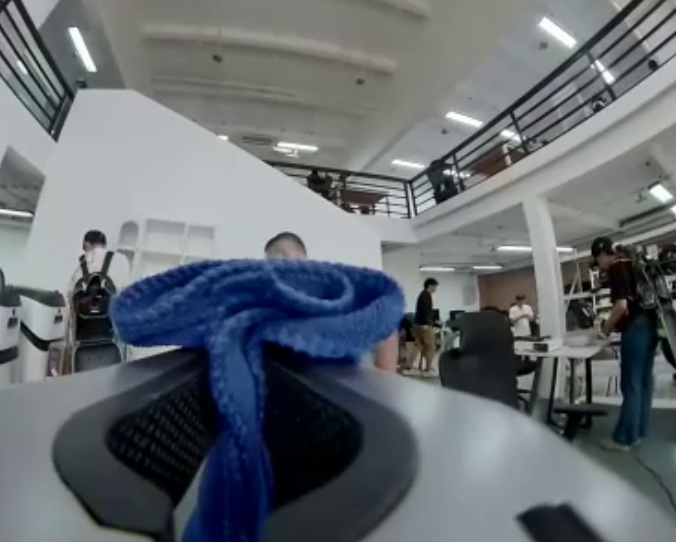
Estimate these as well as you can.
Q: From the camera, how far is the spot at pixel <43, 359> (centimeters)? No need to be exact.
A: 136 cm.
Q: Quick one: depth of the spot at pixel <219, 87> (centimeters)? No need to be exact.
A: 450 cm.
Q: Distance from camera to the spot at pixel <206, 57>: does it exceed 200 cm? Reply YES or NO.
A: YES.
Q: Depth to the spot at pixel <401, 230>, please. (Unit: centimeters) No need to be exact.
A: 504 cm.
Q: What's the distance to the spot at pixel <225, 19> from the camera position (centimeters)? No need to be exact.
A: 312 cm.
